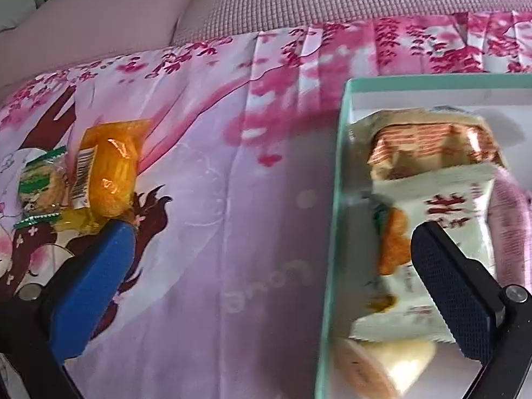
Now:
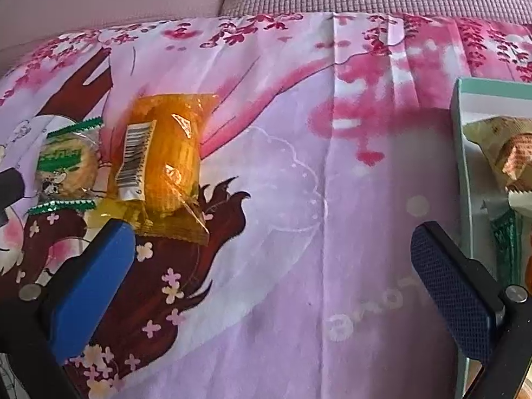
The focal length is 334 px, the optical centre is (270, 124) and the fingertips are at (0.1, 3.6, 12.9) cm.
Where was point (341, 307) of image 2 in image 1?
[235, 286]
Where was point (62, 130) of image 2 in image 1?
[37, 159]
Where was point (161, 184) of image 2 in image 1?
[101, 194]
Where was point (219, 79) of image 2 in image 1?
[157, 105]
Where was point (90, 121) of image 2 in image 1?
[57, 150]
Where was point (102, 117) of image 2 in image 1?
[66, 146]
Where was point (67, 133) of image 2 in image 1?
[40, 161]
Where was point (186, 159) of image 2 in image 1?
[121, 174]
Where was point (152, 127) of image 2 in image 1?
[95, 151]
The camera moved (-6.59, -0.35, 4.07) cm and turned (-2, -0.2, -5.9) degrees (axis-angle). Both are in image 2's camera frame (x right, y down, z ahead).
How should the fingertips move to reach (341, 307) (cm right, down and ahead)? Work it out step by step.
Same point in image 1: (235, 286)
Lens distortion: too large to triangulate
Estimated depth: about 14.8 cm
Right of the camera: about 3.6 cm
Down from the camera: about 9.3 cm
Offset = (right, down, depth) - fingertips = (3.6, 9.3, 14.8) - (0.1, 3.6, 12.9) = (3.5, 5.7, 1.9) cm
If I closed now, would that point be between the fingertips? no
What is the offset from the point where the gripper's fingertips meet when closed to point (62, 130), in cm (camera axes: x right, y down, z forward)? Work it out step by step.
Same point in image 1: (37, 159)
Lens distortion: too large to triangulate
Estimated depth: about 24.3 cm
Right of the camera: about -17.5 cm
Down from the camera: about 0.5 cm
Offset = (right, down, depth) - fingertips = (-17.5, 0.5, 24.3) - (0.1, 3.6, 12.9) = (-17.6, -3.1, 11.4) cm
If I closed now, would that point be between the fingertips? no
